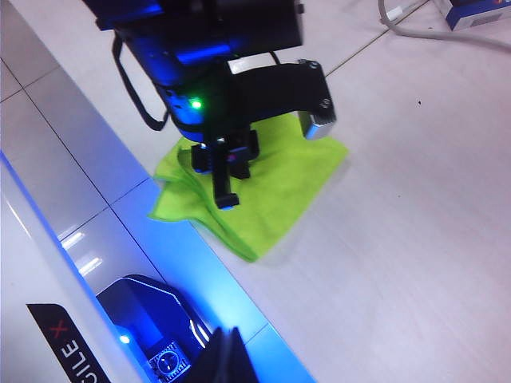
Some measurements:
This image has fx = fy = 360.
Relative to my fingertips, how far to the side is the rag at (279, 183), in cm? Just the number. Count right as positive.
2.4
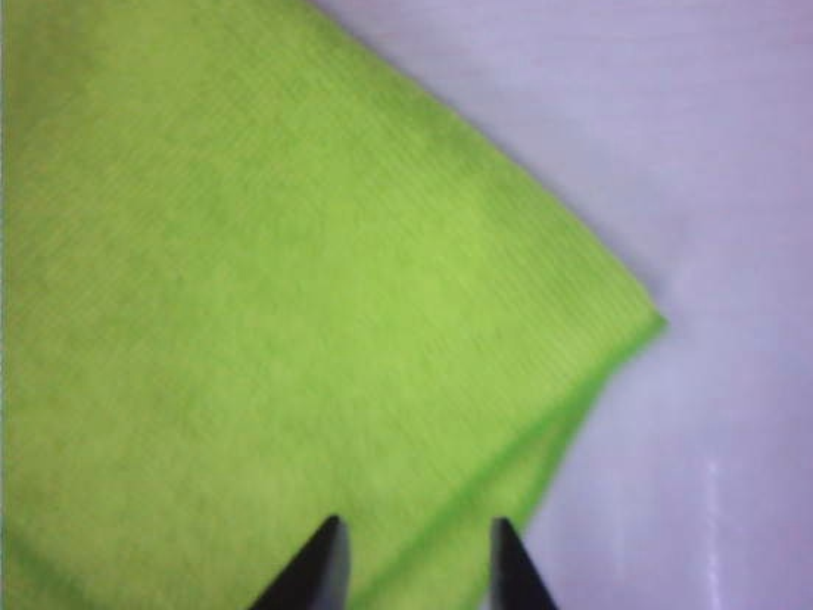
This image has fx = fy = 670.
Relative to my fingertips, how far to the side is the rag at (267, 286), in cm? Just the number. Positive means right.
-4.1
